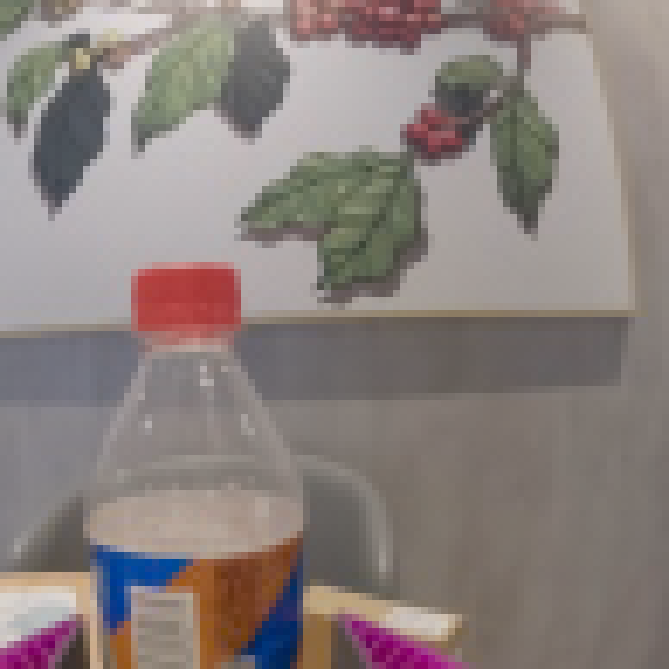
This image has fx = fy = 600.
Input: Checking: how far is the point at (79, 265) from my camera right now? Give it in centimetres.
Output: 121.7 centimetres
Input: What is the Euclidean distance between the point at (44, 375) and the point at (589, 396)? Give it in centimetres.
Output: 126.3 centimetres
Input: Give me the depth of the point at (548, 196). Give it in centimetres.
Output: 125.5 centimetres
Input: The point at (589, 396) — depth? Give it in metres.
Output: 1.314 metres
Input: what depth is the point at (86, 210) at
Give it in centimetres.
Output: 121.5 centimetres
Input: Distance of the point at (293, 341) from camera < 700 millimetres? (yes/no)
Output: no
